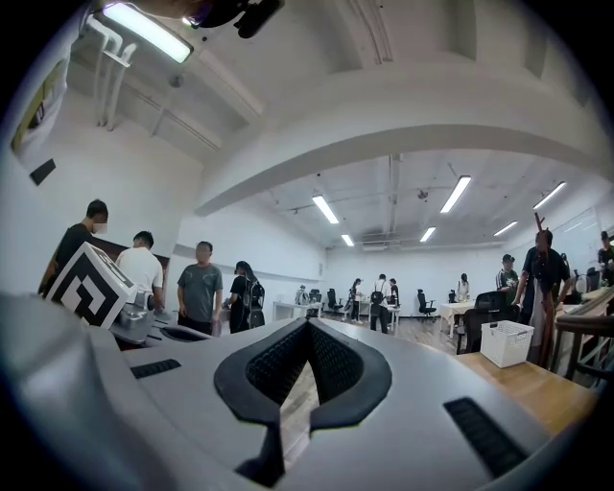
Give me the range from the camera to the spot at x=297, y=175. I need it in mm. Roughly 1129 millimeters.
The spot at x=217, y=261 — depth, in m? That's 2.154 meters.
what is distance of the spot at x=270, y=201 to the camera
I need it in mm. 3248 millimeters.
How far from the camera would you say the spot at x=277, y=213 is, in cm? Looks like 364.2 centimeters.
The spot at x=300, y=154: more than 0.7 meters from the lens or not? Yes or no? yes
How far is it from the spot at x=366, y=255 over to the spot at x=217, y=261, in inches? Somewhere around 216.5 inches.
